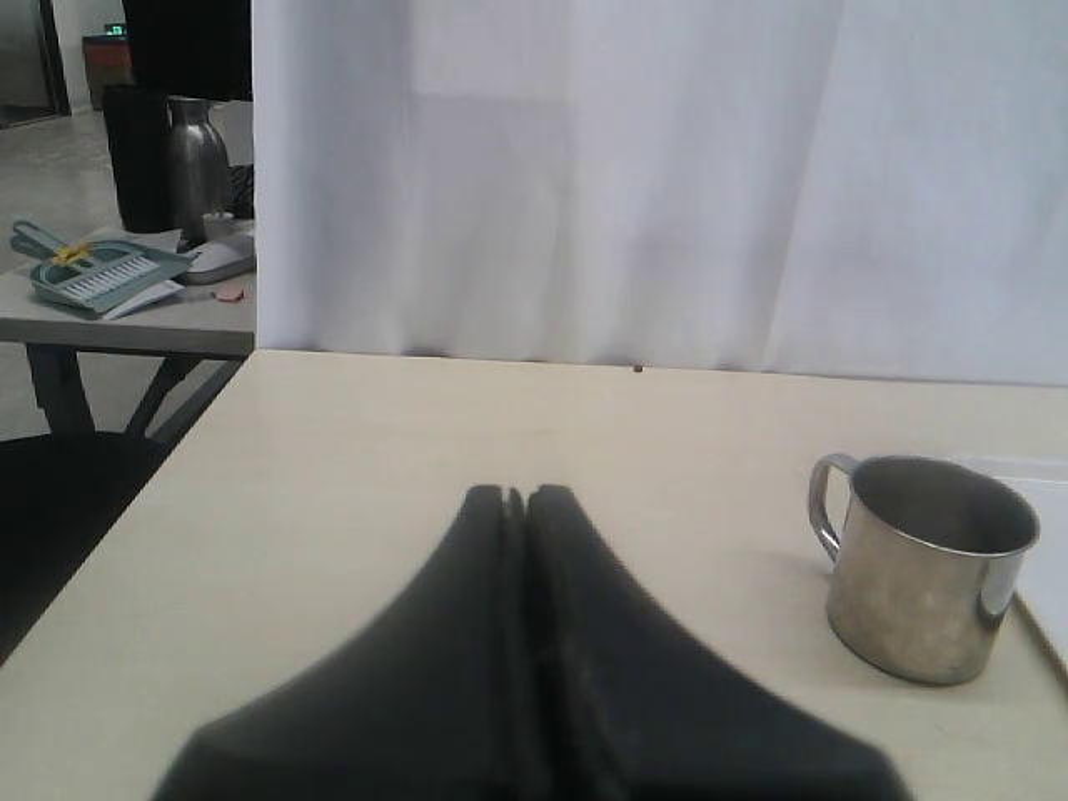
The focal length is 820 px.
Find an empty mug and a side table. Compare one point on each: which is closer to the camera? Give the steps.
Empty mug: at (923, 569), depth ≈ 36.8 cm
Side table: at (167, 332), depth ≈ 79.1 cm
Comparison: 36.8 < 79.1
Closer: empty mug
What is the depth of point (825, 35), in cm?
58.2
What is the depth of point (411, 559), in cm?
46.3
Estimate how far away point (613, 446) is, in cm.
58.3
